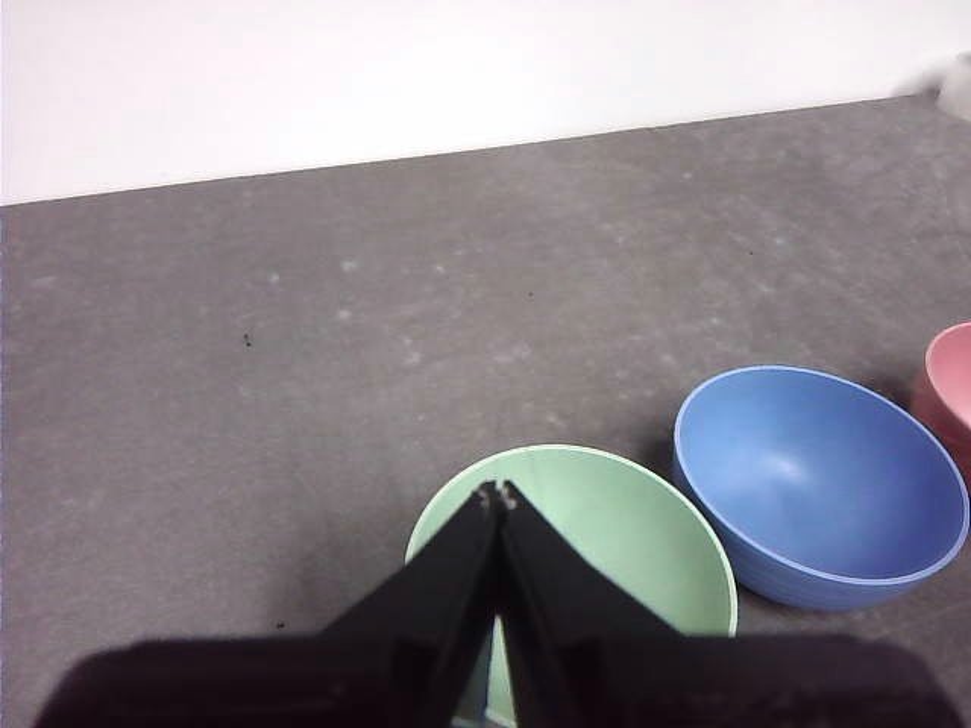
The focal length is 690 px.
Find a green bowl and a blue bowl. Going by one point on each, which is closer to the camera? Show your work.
Green bowl: at (637, 537), depth ≈ 36.7 cm
Blue bowl: at (820, 483), depth ≈ 43.3 cm
Compare the depths: 36.7 < 43.3
Answer: green bowl
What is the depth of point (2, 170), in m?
0.662
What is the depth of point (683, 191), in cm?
74.8
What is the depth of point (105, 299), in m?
0.583
